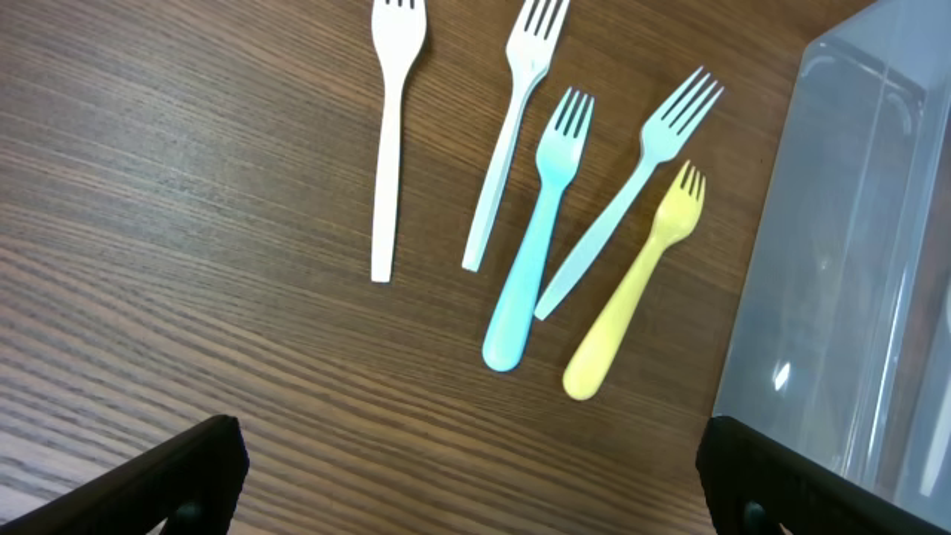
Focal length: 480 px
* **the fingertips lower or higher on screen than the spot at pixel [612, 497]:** higher
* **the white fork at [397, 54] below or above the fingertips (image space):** above
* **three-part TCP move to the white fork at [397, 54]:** left: 40 mm, up: 62 mm, forward: 199 mm
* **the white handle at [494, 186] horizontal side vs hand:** right
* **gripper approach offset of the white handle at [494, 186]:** 184 mm
